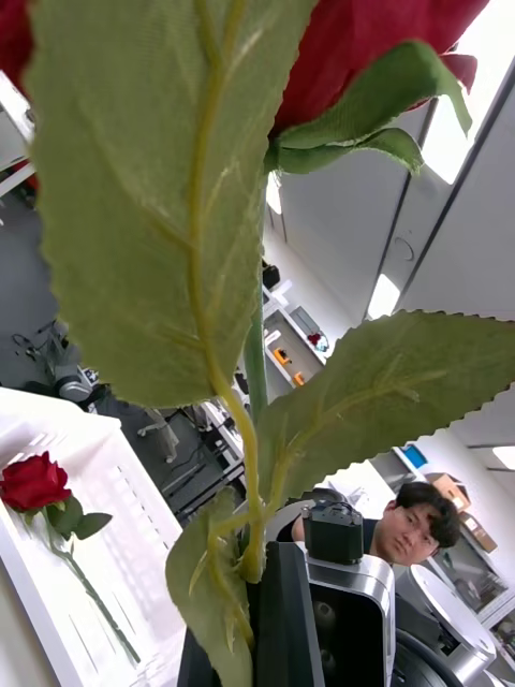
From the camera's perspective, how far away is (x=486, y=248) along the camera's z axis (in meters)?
2.762

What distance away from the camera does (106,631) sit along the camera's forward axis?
0.543m

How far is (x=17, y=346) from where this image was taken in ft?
7.447

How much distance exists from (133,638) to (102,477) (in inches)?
9.93

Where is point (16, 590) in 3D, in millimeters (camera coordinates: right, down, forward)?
(-271, 281, 472)

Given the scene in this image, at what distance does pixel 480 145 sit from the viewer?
7.392ft

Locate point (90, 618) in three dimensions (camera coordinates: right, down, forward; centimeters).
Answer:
(-21.0, 35.3, 53.2)

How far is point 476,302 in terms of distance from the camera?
10.573 ft

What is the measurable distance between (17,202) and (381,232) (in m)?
4.482

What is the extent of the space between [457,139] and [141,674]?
2.760 metres

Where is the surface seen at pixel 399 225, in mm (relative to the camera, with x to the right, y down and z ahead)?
(1215, -992, 3531)

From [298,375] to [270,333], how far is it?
0.723 m

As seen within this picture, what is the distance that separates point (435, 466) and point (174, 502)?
345.1 centimetres

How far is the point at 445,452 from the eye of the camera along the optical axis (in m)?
5.165

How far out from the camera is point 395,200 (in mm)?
3351

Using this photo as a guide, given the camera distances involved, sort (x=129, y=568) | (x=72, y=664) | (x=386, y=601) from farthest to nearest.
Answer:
(x=129, y=568) > (x=72, y=664) > (x=386, y=601)

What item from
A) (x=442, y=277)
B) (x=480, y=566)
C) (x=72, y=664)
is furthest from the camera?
(x=480, y=566)

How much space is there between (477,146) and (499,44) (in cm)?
57.6

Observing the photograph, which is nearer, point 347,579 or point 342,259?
point 347,579

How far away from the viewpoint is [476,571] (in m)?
4.498

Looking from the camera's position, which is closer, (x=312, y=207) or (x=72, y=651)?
(x=72, y=651)

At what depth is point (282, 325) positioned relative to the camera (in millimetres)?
5950
